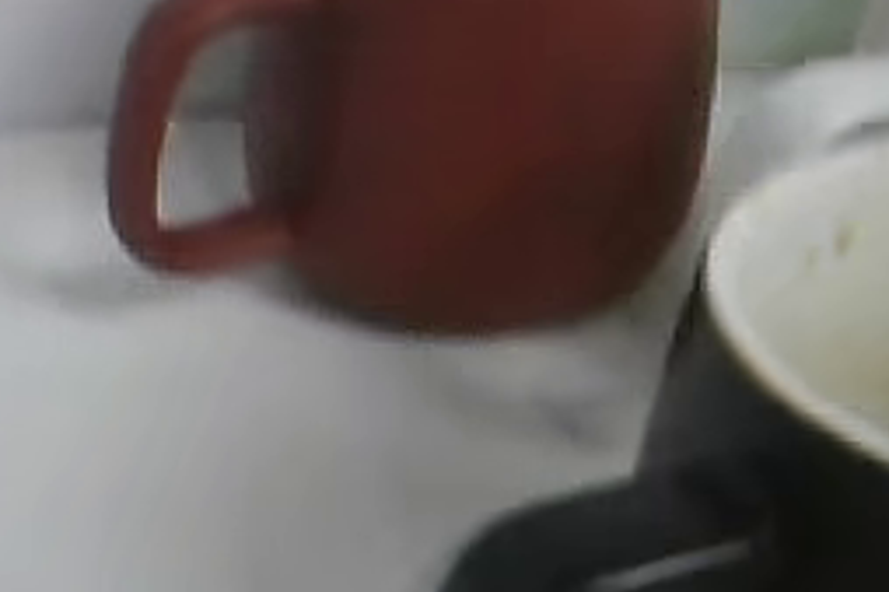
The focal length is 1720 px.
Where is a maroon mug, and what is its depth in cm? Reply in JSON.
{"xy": [481, 1], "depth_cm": 28.8}
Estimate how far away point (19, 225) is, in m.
0.365
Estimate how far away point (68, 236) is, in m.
0.361
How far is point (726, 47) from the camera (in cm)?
43.4
